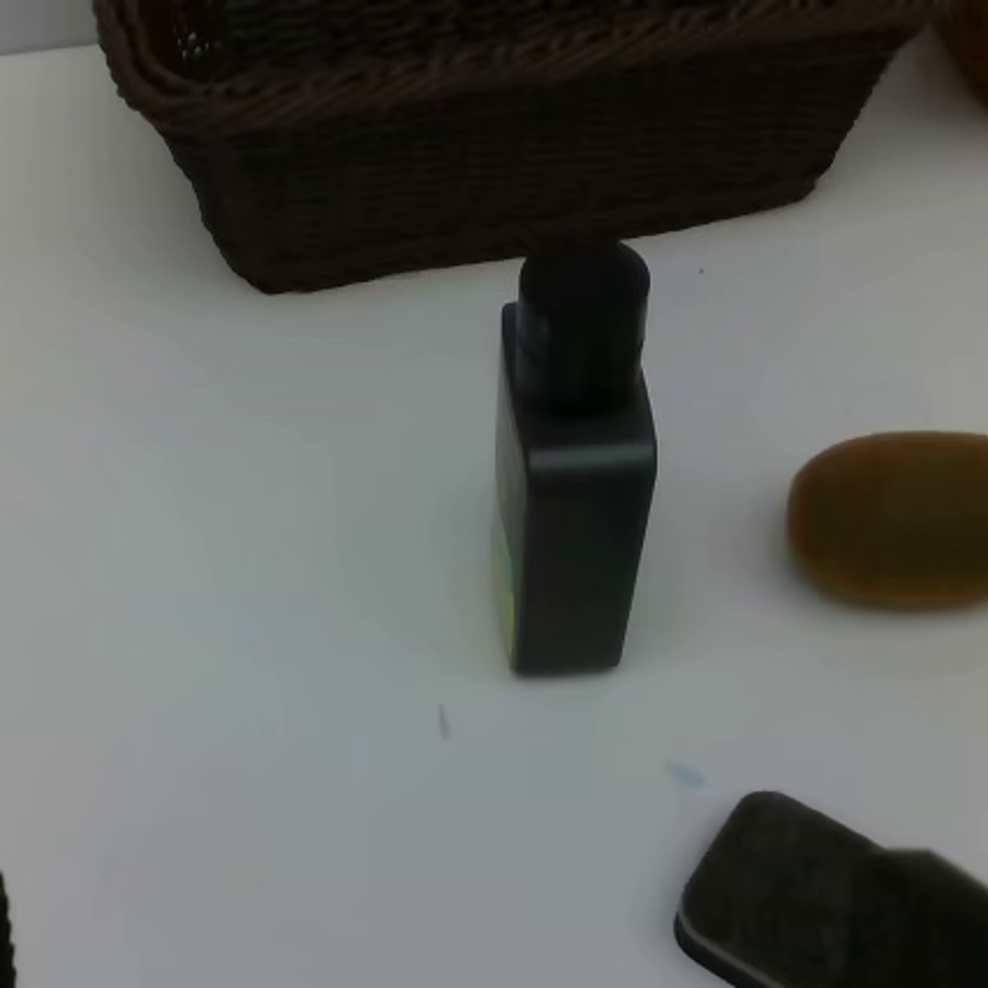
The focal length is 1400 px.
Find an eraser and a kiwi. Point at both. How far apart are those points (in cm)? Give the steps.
Eraser: at (773, 898), depth ≈ 39.1 cm
Kiwi: at (924, 521), depth ≈ 44.0 cm
Gap across the image ≈ 12.1 cm
Depth gap = 44.0 - 39.1 = 4.9 cm
Straight-line distance = √(gap across the image² + depth gap²) = √(12.1² + 4.9²) = 13.1 cm
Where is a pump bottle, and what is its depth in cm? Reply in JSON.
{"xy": [577, 475], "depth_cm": 36.9}
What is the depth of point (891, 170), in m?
0.588
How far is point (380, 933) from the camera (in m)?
0.402
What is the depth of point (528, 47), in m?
0.474
